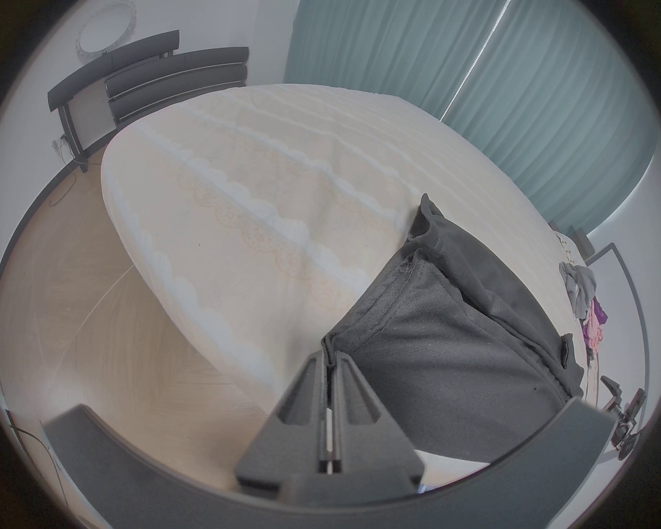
<question>how much further back is point <192, 195> compared to point <264, 394>
Report lengths in millimetres. Number only.</question>
<answer>31</answer>
<question>Can you tell me whether point <319, 335> or point <246, 128> is closer to the camera?</question>
<answer>point <319, 335></answer>
<question>Tell me the distance between point <319, 335> and point <374, 175>. Report lengths in millimetres. Number only.</question>
<answer>176</answer>
<question>How far does point <166, 291> lie from the point of view of this shot in millimetres? Number only.</question>
<answer>85</answer>
<question>Say how far point <264, 394> is from point <166, 291>. Report lengths in millimetres. Number only.</question>
<answer>86</answer>
